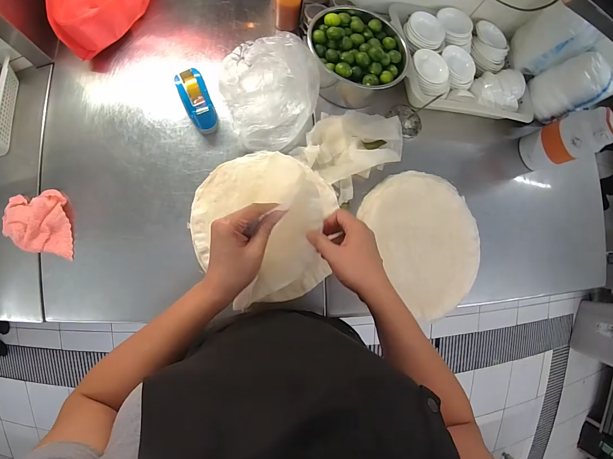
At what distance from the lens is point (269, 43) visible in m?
0.573

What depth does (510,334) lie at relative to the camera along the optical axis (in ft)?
5.811

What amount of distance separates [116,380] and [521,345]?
216.0 cm

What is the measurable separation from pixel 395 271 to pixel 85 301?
567mm

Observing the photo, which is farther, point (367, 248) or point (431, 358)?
point (367, 248)

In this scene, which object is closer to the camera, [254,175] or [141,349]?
[141,349]

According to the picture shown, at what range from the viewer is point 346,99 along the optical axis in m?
0.611

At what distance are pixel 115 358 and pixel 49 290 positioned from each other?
34.2 cm

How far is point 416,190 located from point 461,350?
61.64 inches

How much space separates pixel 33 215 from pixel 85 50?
1.169 ft

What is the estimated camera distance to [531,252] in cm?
66.0

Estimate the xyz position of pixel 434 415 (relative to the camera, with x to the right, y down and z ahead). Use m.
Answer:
(0.112, 0.143, 0.233)

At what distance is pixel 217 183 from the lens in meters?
0.564

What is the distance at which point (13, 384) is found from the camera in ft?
4.065

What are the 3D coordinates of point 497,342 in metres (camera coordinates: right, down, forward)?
(1.250, 0.654, 1.838)

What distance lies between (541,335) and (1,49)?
2.686 m

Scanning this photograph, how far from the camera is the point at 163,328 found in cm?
35.1

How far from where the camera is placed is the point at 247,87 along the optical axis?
54.6cm

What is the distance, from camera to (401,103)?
647 mm

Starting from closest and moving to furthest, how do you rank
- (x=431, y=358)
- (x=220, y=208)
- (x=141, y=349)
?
(x=141, y=349) → (x=431, y=358) → (x=220, y=208)

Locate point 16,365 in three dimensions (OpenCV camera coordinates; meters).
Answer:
(-1.571, 0.729, 1.257)

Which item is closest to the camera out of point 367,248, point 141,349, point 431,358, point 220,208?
point 141,349

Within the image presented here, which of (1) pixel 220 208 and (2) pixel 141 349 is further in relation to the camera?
(1) pixel 220 208
